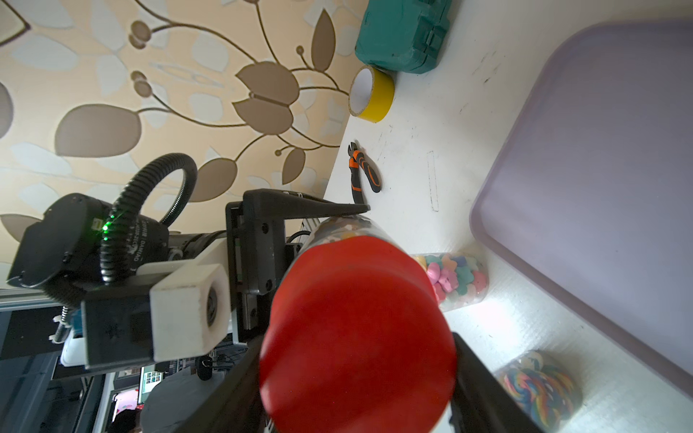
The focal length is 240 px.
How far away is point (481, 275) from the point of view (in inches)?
11.26

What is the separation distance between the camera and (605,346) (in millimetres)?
207

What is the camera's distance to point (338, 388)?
71 mm

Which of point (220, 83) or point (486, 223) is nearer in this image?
point (486, 223)

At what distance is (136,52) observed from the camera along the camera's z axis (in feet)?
1.44

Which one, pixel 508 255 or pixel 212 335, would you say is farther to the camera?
pixel 508 255

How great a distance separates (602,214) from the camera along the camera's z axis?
21.1cm

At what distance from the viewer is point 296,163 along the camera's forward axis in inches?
26.64

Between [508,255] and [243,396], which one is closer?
[243,396]

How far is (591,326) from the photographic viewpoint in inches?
8.12

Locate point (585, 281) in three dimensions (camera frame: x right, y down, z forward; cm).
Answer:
(21.0, 5.9, 21.8)

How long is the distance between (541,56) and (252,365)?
35.2 centimetres

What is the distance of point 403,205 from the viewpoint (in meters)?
0.42

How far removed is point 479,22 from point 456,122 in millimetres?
117

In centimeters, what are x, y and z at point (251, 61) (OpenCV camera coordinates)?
(-21.3, -29.8, 51.4)

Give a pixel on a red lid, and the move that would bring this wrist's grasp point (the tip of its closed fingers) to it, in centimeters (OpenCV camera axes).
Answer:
(356, 337), offset (0.1, -1.6, -2.4)

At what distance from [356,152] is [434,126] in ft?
0.63

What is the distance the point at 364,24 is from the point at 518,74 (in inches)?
11.99
